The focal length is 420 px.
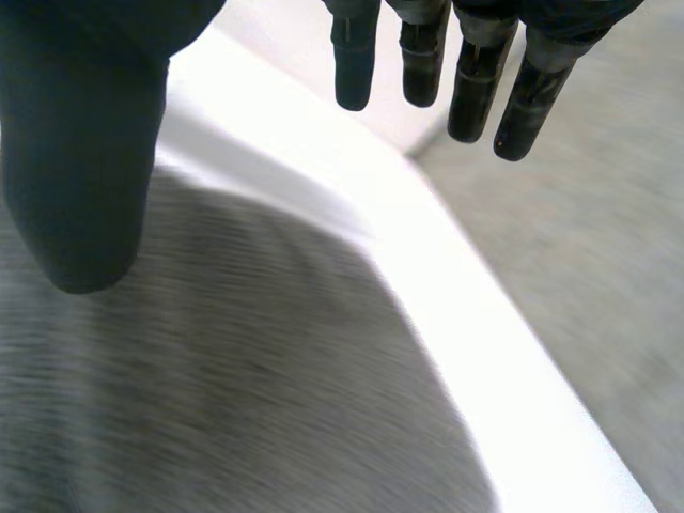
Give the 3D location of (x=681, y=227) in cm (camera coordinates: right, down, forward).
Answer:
(47.0, -3.6, 57.1)

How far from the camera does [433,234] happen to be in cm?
66.2

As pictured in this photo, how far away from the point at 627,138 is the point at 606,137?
30 mm

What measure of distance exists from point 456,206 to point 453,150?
0.130m

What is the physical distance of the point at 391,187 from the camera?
689 millimetres

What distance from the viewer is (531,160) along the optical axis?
749 millimetres

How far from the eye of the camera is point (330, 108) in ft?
2.566

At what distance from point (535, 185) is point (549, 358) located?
29.5 centimetres

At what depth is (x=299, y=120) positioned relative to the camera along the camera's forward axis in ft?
2.023

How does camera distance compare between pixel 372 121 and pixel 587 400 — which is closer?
pixel 587 400

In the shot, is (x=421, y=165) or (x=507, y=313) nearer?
(x=507, y=313)

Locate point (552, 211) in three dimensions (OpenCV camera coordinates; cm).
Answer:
(35.8, -7.0, 70.2)

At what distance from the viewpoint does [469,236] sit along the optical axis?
2.621ft

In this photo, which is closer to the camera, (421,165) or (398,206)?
(398,206)

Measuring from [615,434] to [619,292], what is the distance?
196 millimetres

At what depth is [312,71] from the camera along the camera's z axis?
2.415 ft

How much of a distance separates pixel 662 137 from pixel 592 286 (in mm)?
241

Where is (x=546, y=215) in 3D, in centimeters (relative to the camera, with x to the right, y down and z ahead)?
(35.1, -6.4, 70.6)

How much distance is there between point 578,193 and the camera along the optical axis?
0.678 metres

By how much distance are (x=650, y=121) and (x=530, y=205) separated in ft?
0.675

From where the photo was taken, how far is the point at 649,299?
1.894 feet
